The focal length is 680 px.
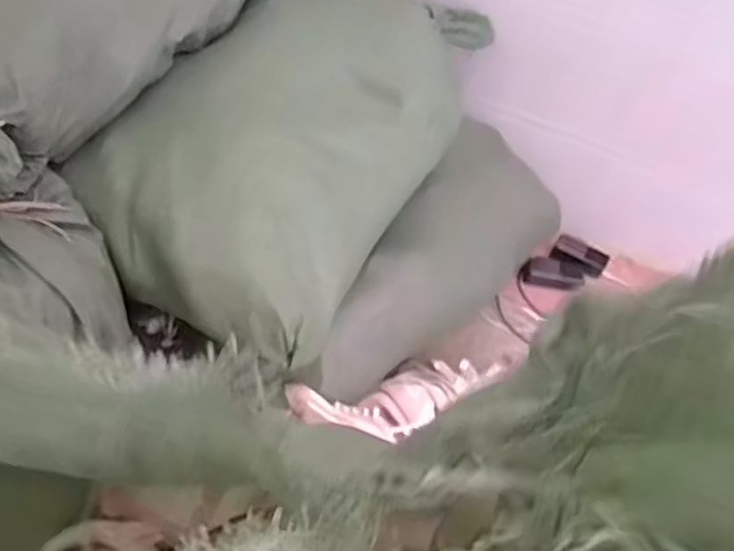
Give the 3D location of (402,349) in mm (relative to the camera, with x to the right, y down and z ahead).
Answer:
(69, 145, 1374)

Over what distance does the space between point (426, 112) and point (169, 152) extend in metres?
0.51

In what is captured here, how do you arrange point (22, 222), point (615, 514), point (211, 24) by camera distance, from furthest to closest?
1. point (211, 24)
2. point (22, 222)
3. point (615, 514)

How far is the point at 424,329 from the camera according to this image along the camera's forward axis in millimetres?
1388

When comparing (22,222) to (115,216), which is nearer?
(22,222)

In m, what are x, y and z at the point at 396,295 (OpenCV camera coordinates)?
(0.055, 0.038, 1.345)

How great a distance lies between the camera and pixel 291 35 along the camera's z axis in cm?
122.1

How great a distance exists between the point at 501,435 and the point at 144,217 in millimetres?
915

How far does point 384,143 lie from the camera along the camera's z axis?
1.30 metres

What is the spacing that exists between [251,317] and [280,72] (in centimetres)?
45.5

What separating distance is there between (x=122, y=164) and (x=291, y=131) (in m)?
0.30

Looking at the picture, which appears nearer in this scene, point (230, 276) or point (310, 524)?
point (310, 524)

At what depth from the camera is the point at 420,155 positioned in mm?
1372

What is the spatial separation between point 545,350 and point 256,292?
2.406ft

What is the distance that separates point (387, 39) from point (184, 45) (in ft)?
1.25

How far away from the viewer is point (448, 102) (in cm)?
138.8

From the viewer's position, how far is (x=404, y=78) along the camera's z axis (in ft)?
4.21

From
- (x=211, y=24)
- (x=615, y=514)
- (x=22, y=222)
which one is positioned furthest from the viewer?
(x=211, y=24)

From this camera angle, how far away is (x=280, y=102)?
45.78 inches

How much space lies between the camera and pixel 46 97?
1.06m

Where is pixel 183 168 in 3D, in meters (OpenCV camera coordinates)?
(-0.307, -0.180, 1.111)

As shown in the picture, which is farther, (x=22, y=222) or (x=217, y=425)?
(x=22, y=222)

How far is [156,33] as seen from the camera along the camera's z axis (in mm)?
1142
